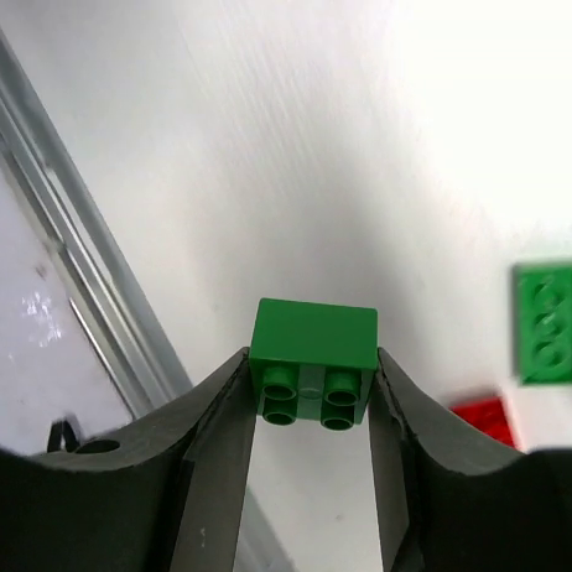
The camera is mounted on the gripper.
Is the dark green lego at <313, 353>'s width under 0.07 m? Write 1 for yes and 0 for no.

1

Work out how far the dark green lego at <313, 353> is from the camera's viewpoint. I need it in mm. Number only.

117

